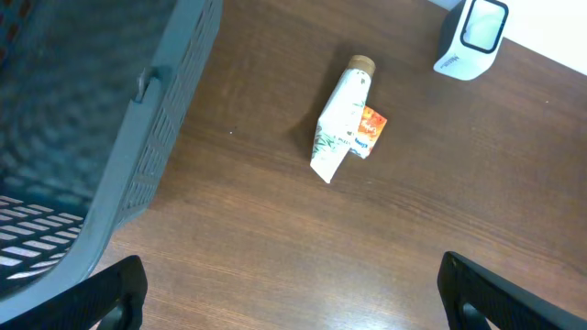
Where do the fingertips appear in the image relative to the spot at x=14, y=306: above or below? Above.
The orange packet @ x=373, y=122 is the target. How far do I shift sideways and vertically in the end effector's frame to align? 13.4 cm to the right / 8.3 cm down.
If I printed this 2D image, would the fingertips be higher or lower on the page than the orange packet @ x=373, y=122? Lower.
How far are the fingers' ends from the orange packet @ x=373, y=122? ~44.1 cm.
